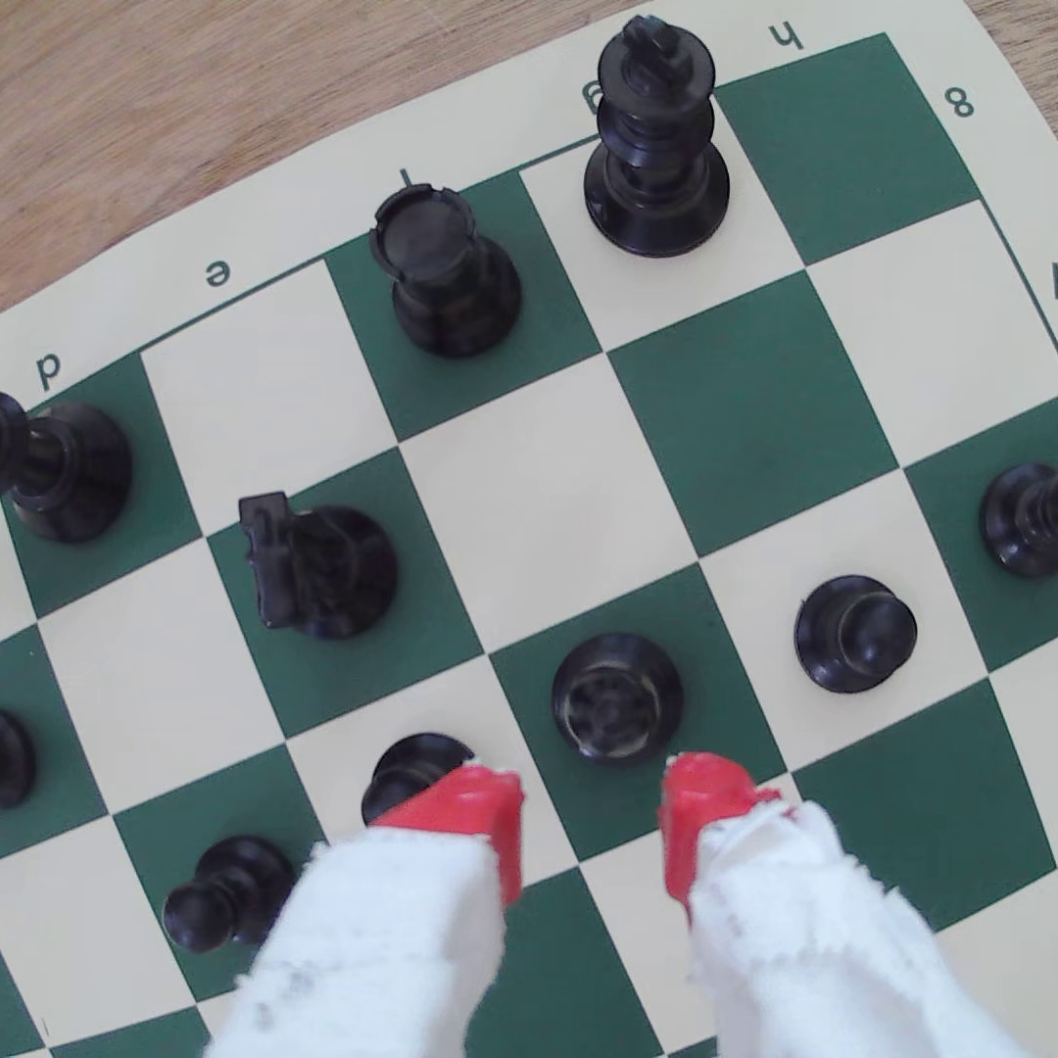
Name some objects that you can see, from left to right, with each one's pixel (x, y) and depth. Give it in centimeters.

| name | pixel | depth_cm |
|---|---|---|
| black chess pawn | [239, 887] | 18.1 |
| black chess pawn | [330, 572] | 17.5 |
| black chess pawn | [414, 763] | 18.2 |
| black chess pawn | [456, 293] | 17.9 |
| black chess pawn | [616, 697] | 15.6 |
| black chess pawn | [657, 184] | 17.9 |
| black chess pawn | [852, 634] | 16.2 |

